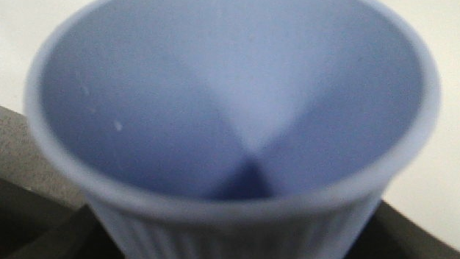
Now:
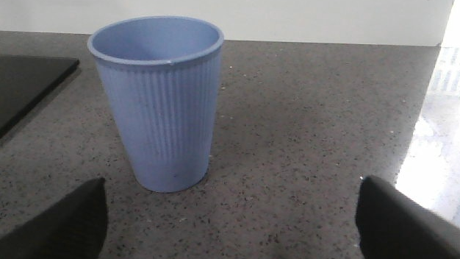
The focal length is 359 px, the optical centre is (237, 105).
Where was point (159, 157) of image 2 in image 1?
out of view
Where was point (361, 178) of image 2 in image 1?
out of view
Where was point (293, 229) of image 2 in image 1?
out of view
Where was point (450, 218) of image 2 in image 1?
out of view
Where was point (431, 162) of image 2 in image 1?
out of view
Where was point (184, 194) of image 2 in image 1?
out of view
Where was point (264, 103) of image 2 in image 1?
out of view
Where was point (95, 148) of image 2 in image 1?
out of view
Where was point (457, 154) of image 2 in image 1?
out of view
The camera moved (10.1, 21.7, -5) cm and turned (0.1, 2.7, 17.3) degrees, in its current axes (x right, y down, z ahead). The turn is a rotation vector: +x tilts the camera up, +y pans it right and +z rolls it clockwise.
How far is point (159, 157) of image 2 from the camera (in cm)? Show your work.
Match in image 1: out of view, so can't triangulate
Estimated depth ≈ 23.6 cm
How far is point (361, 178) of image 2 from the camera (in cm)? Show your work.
Match in image 1: out of view, so can't triangulate
Estimated depth ≈ 27.7 cm
